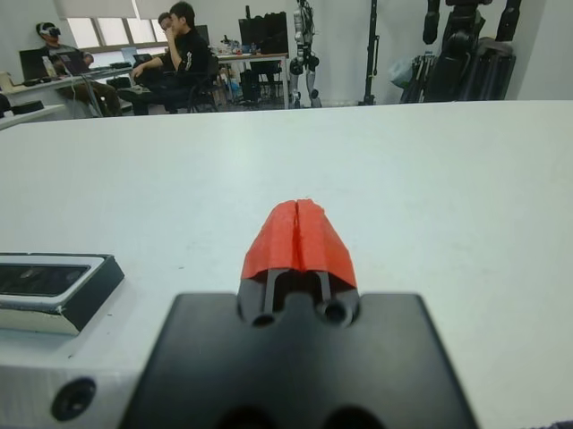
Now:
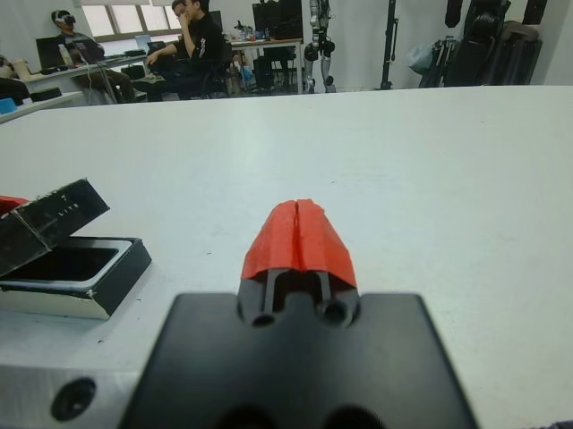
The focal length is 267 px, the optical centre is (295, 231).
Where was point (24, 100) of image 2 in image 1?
[5, 113]
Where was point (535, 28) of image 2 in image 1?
[509, 44]
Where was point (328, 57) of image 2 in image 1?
[312, 71]
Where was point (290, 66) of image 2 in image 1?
[276, 79]
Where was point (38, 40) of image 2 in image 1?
[21, 52]
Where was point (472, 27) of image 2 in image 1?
[448, 44]
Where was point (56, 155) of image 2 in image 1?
[35, 170]
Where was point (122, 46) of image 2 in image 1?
[107, 59]
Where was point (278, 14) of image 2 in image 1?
[264, 30]
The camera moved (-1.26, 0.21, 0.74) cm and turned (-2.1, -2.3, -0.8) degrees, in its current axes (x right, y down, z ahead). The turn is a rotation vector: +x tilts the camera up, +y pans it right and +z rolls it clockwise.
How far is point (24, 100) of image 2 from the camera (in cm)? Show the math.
Same point in image 1: (5, 113)
Lens distortion: too large to triangulate
Estimated depth ≈ 89.5 cm
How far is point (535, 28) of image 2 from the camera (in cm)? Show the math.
Same point in image 1: (509, 44)
Lens distortion: too large to triangulate
Estimated depth ≈ 173.1 cm
